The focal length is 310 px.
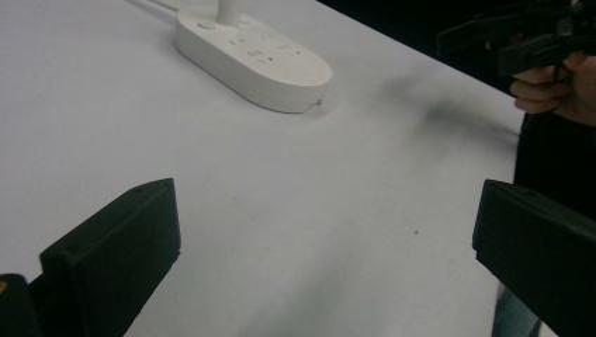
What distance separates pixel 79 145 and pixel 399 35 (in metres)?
0.606

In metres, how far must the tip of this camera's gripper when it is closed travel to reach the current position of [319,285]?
0.079

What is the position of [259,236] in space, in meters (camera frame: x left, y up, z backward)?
(0.023, -0.040, -0.179)

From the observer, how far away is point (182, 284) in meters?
0.148

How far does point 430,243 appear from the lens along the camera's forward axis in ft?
0.705

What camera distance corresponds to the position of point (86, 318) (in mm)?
56

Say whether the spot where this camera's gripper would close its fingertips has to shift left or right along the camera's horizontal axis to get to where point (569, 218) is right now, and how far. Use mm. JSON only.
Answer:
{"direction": "right", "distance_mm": 51}

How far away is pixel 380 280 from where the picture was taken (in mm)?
181

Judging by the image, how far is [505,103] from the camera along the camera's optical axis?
1.572 ft

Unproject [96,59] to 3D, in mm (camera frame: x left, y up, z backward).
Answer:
(173, 94, -259)

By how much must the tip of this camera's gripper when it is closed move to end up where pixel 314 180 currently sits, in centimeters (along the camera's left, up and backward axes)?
(-0.2, -0.1, -11.4)

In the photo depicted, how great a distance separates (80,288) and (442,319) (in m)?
0.182

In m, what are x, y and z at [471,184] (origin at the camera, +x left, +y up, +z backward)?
(-0.163, -0.015, -0.286)

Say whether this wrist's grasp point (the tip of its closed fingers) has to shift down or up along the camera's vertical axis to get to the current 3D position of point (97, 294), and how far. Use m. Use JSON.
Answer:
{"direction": "down", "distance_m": 0.017}

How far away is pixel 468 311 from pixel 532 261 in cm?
13.8

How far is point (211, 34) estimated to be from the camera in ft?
0.945

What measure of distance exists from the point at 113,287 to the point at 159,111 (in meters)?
0.197

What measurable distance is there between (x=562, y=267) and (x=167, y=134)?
220 millimetres

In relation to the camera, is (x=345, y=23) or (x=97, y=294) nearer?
(x=97, y=294)

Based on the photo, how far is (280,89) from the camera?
0.260 metres

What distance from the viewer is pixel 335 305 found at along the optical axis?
162mm

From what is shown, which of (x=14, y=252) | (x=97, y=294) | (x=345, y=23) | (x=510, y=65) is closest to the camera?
(x=97, y=294)

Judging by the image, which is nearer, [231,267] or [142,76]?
[231,267]

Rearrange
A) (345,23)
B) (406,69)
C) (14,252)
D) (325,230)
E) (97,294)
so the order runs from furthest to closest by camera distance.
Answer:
(345,23), (406,69), (325,230), (14,252), (97,294)

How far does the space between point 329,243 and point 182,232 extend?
87 mm

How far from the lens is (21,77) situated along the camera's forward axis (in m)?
0.217

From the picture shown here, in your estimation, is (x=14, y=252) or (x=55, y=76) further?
(x=55, y=76)
